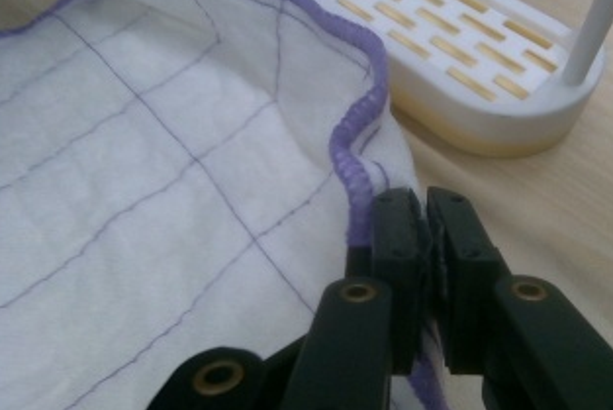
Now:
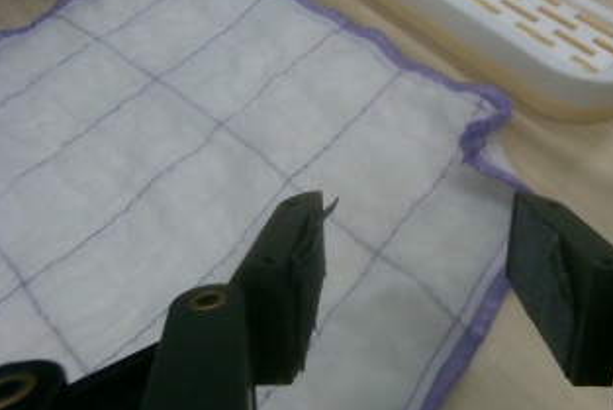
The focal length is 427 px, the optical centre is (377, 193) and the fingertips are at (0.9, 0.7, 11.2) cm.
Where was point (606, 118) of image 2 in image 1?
[537, 151]
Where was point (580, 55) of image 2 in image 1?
[506, 74]
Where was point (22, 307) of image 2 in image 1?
out of view
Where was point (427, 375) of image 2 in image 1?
out of view
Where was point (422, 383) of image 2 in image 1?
out of view
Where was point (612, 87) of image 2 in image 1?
[535, 120]
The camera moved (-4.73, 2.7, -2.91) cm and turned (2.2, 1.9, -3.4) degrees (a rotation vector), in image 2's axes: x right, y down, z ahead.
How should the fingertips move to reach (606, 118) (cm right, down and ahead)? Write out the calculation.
Same point in image 1: (537, 151)
Lens distortion: small
With the camera's turn undone = (537, 151) rotated by (-2.2, -1.9, 3.4) degrees = (522, 177)
Disparity in x = 522 - 606 = -84 px
Pixels from centre = 522 - 377 = 145 px
Depth = (focal length × move right - pixels from centre × move ahead) / disparity = (427 × (-4.73) - 145 × (-2.91)) / (-84) = (-2019.71 - (-421.95)) / (-84) = -1597.76 / (-84) = 19.0 cm
Right of the camera = (x - centre x) × depth / focal length = (606 - 377) × 19.0 / 427 = 10.2 cm
Down from the camera = (y - centre y) × depth / focal length = (118 - 193) × 19.0 / 427 = -3.3 cm
Offset = (right, down, depth) - fingertips = (10.2, -3.3, 19.0) - (0.9, 0.7, 11.2) = (9.3, -4.0, 7.8) cm
Between the fingers? no
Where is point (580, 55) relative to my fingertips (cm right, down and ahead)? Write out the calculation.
Same point in image 1: (506, 74)
Lens distortion: small
With the camera's turn undone = (506, 74) rotated by (-2.2, -1.9, 3.4) degrees = (496, 100)
Disparity in x = 496 - 580 = -84 px
Pixels from centre = 496 - 377 = 119 px
Depth = (focal length × move right - pixels from centre × move ahead) / disparity = (427 × (-4.73) - 119 × (-2.91)) / (-84) = (-2019.71 - (-346.29)) / (-84) = -1673.42 / (-84) = 19.9 cm
Right of the camera = (x - centre x) × depth / focal length = (580 - 377) × 19.9 / 427 = 9.5 cm
Down from the camera = (y - centre y) × depth / focal length = (55 - 193) × 19.9 / 427 = -6.4 cm
Offset = (right, down, depth) - fingertips = (9.5, -6.4, 19.9) - (0.9, 0.7, 11.2) = (8.6, -7.1, 8.7) cm
Between the fingers? no
